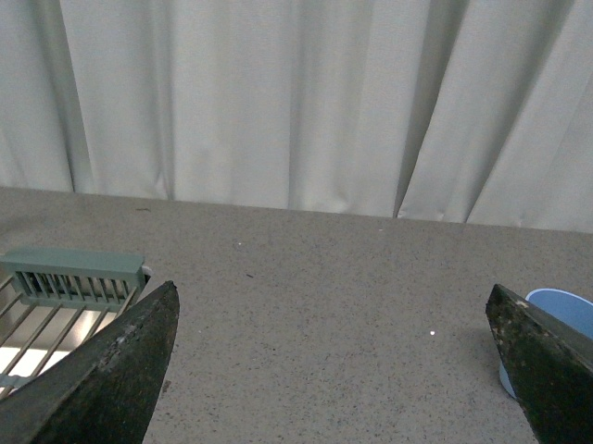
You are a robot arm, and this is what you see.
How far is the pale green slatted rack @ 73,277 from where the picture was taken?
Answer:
48.3 centimeters
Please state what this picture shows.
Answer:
The picture shows a speckled grey-brown surface with a grey-green slatted rack on the left and a blue round object on the right, with dark gripper fingers at the lower edges.
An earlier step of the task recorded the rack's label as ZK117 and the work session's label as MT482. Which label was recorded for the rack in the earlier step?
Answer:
The label recorded for the rack was ZK117.
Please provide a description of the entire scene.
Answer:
A speckled grey-brown surface extends across the scene, with a pale, curtain-like backdrop hanging behind it. A grey-green slatted rack stands on the left, and a blue round object is partly hidden on the right. Two dark, textured gripper fingers reach into view from the lower left and lower right.
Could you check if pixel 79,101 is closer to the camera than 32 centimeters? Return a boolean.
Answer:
False
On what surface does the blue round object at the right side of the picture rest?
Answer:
The blue round object rests on the grey-brown speckled surface.
